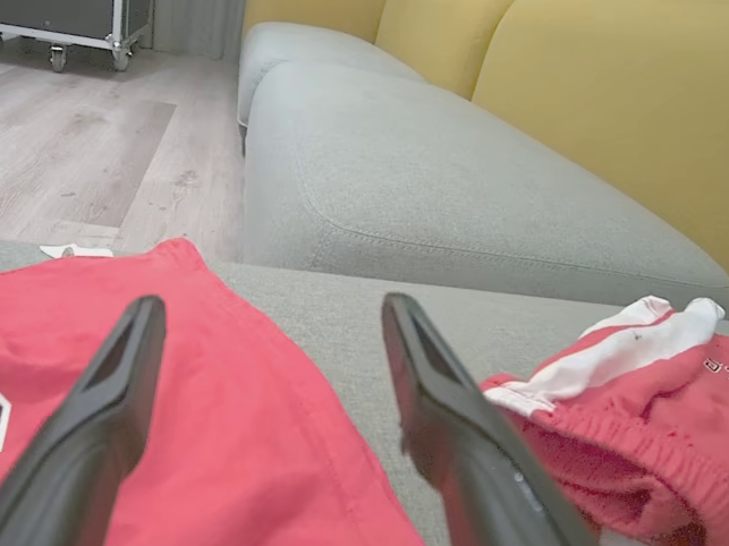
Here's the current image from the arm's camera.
which one is more distant the surface at x=523, y=120 or the surface at x=676, y=76 Answer: The surface at x=523, y=120.
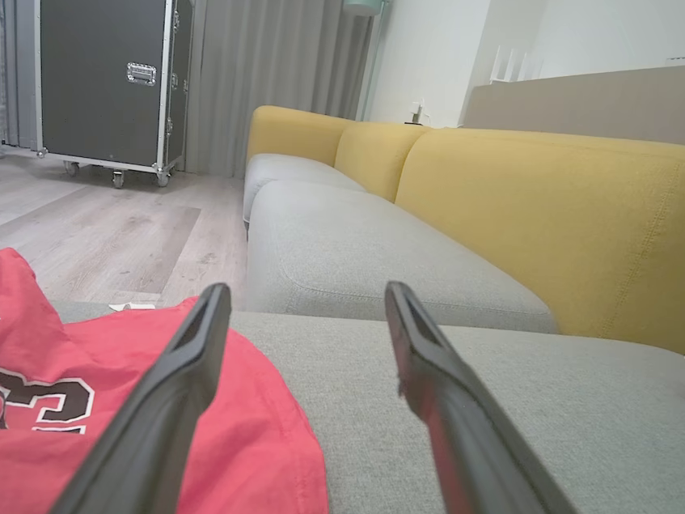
which one is more distant the surface at x=266, y=180 or the black wheeled flight case located at x=112, y=61 Answer: The black wheeled flight case located at x=112, y=61.
